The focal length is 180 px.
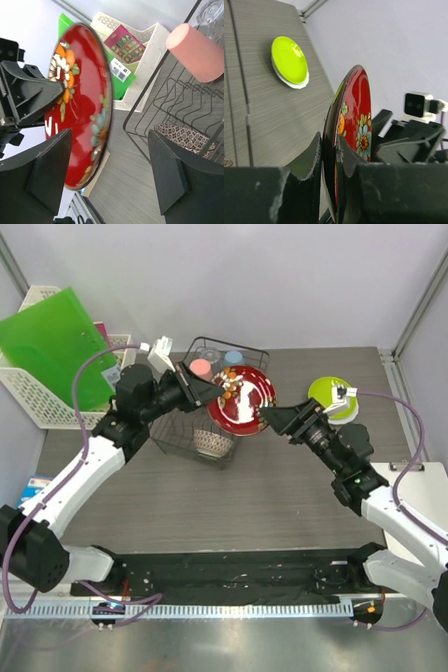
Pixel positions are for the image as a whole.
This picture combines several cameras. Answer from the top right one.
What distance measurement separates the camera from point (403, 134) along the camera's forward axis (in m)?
0.298

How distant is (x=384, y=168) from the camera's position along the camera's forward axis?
0.113 feet

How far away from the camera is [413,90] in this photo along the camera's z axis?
71.2 cm

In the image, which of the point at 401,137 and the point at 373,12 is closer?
the point at 401,137

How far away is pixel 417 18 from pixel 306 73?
432 millimetres

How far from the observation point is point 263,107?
1.563 feet

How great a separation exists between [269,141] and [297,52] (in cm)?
32.4

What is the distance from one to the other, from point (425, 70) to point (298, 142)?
52.1 centimetres

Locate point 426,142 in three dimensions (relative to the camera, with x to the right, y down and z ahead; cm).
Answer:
(12.8, 4.3, 25.8)

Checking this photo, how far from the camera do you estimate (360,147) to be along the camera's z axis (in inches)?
9.56

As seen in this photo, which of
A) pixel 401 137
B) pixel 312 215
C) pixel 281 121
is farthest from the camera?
pixel 281 121

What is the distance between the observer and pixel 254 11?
0.559m

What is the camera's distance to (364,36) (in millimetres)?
744

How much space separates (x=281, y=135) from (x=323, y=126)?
0.185 meters

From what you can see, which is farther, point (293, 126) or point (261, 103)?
point (293, 126)

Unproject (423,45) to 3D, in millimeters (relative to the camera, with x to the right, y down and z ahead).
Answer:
(312, -236, 654)

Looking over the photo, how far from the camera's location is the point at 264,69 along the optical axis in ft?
1.708
